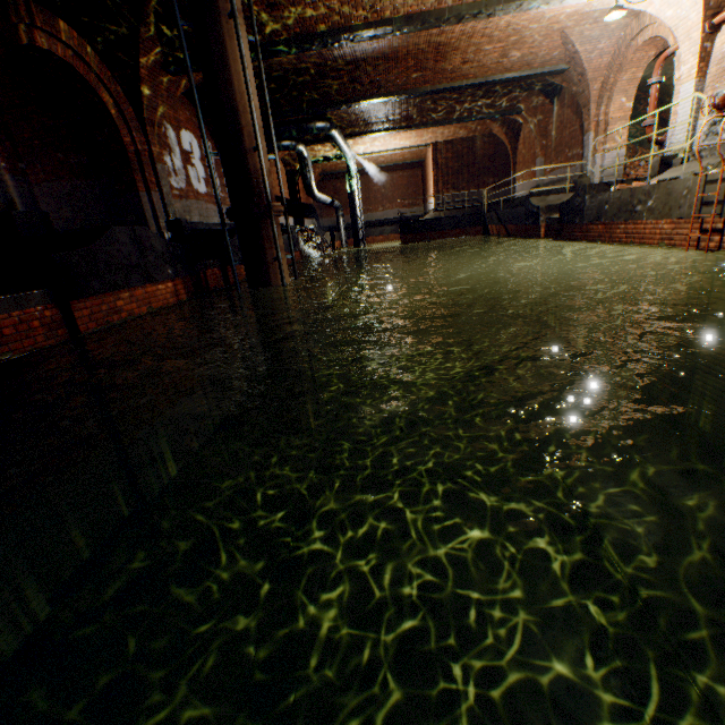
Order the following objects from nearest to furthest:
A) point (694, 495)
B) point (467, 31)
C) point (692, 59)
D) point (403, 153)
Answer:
point (694, 495) → point (692, 59) → point (467, 31) → point (403, 153)

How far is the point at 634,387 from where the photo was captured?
8219 mm

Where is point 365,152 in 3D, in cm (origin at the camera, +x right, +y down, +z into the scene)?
(18, -1322, 2280)

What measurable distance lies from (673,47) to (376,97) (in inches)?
342

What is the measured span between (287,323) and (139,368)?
3.26 metres

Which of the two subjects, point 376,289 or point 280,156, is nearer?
point 280,156

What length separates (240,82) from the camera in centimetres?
697

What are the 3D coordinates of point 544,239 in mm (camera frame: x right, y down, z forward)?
(6422, -4342, 12805)

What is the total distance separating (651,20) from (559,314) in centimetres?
815

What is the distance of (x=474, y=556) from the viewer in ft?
19.2

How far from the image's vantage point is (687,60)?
8680 millimetres

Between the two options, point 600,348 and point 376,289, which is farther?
point 376,289

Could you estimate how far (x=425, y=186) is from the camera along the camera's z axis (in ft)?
94.2

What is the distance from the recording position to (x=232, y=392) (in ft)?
32.6

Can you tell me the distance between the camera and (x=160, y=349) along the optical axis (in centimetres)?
686

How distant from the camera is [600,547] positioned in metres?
5.55

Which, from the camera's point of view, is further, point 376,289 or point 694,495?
point 376,289

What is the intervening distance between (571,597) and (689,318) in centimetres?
535

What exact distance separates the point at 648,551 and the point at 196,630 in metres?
6.43

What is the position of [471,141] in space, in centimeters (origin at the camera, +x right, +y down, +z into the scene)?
(665, -1348, 2206)

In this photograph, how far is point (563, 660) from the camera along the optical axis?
4.35m

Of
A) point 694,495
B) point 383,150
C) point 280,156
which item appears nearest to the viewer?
point 694,495

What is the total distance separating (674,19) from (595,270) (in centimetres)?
590
